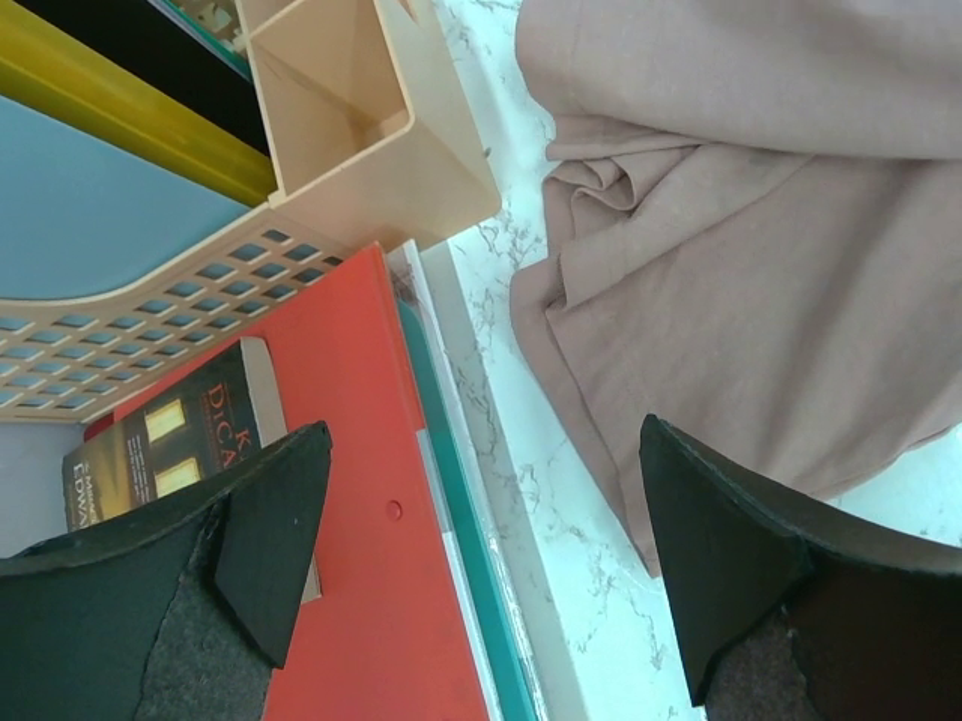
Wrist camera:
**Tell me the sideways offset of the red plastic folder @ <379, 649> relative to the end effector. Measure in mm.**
left 45

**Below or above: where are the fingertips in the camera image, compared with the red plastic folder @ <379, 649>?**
above

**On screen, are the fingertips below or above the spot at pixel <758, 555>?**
above

